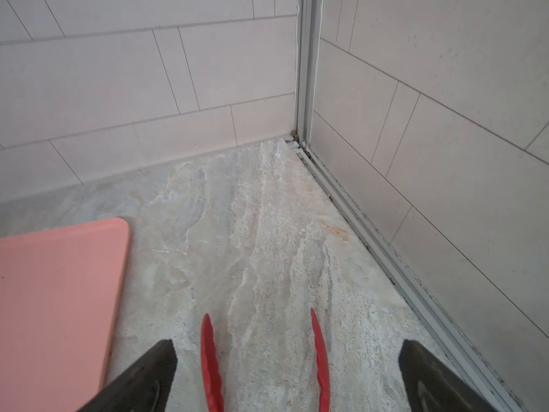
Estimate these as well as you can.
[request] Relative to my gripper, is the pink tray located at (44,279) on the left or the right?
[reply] I'd say left.
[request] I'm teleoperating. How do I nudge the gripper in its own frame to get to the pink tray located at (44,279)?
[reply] The gripper should go 316 mm left, 110 mm down and 169 mm forward.
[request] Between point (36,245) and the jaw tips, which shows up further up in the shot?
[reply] Point (36,245) is further up in the shot.
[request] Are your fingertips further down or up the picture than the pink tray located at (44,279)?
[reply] The fingertips are further down in the picture.
